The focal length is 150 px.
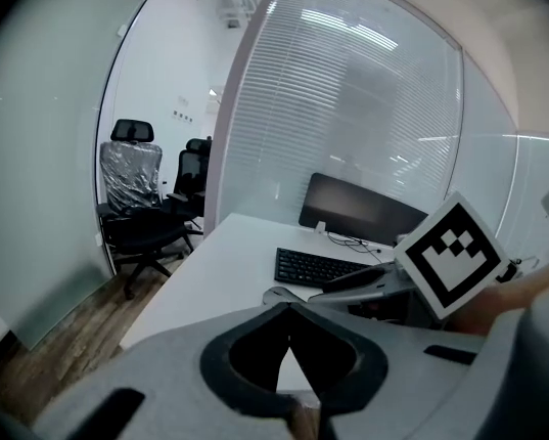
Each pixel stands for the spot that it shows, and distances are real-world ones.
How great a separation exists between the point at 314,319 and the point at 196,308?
223 millimetres

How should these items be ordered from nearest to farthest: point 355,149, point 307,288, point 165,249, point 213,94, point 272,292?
1. point 272,292
2. point 307,288
3. point 355,149
4. point 165,249
5. point 213,94

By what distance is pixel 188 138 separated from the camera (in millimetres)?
2088

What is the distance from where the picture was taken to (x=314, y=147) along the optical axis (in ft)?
1.997

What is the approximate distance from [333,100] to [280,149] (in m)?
0.322

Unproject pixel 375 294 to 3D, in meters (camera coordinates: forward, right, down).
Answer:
(0.106, 0.086, 0.063)

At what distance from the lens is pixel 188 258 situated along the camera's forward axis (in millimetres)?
328

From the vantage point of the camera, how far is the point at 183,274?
0.278 m

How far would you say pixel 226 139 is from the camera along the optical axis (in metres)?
0.602

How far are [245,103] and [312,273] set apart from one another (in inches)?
27.28

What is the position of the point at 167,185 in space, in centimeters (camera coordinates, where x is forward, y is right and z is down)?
(178.9, -139.3, -45.4)

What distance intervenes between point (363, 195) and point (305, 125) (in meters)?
0.394

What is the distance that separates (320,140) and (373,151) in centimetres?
25.6

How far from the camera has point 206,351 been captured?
0.155ft

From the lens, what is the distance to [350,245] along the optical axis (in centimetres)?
61.8

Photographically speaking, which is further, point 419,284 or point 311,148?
point 311,148

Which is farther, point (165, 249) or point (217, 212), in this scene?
point (165, 249)

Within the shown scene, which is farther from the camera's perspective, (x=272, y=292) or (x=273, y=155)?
(x=273, y=155)

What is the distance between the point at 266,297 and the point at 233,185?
52.8 centimetres

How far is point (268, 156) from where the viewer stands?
628mm

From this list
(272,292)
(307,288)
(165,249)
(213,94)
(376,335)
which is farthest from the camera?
(213,94)

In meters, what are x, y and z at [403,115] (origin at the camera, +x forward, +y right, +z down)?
(0.526, 0.612, -0.526)

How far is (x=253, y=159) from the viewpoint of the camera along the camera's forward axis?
0.635m
